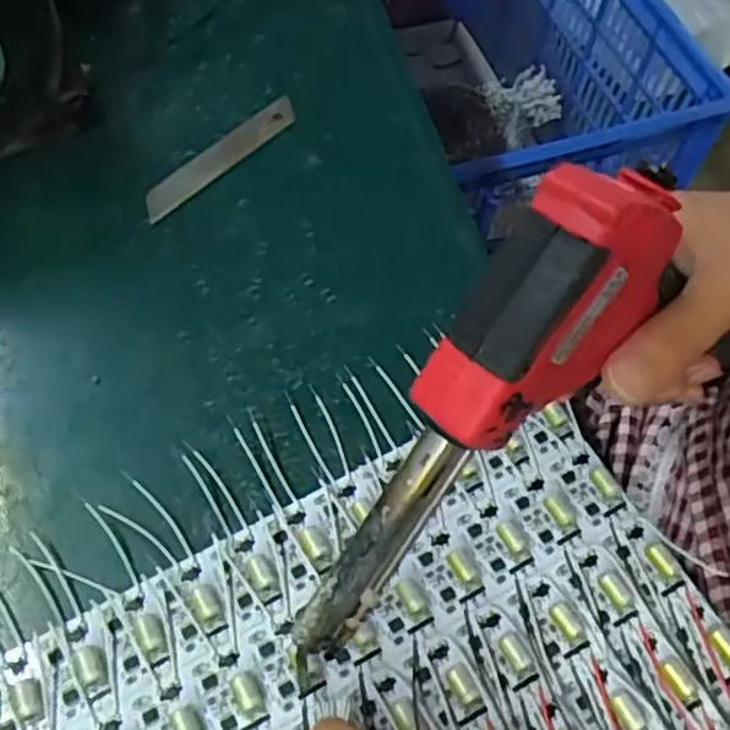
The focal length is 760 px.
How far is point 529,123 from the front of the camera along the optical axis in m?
1.117

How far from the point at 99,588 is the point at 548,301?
0.649 ft

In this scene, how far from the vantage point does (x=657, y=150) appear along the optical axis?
0.844 metres

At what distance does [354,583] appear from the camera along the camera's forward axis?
23.6 cm

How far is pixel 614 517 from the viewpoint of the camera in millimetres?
302

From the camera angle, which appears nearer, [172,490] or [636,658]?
[636,658]

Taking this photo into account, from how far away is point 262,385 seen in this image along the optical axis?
33.0cm

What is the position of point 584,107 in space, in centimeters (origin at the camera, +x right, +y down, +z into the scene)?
(31.9, -37.4, 110.5)

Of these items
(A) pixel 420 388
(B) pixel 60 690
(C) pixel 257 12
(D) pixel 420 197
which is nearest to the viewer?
(A) pixel 420 388

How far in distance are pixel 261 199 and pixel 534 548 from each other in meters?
0.208

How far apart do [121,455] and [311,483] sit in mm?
80

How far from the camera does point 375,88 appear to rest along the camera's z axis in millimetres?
416

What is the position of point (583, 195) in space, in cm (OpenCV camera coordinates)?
(5.8, -4.5, 20.4)

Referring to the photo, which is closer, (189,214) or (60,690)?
(60,690)

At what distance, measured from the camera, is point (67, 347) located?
0.341 metres

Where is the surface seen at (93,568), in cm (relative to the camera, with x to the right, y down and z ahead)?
(-10.3, 7.8, 29.0)

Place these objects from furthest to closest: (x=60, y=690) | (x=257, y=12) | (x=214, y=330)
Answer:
1. (x=257, y=12)
2. (x=214, y=330)
3. (x=60, y=690)

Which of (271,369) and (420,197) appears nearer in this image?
(271,369)

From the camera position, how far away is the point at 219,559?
0.293 m

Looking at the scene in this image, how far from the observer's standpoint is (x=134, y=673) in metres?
0.274

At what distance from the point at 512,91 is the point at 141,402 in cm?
96.1

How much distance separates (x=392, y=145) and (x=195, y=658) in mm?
265

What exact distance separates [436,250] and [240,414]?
12.2 cm
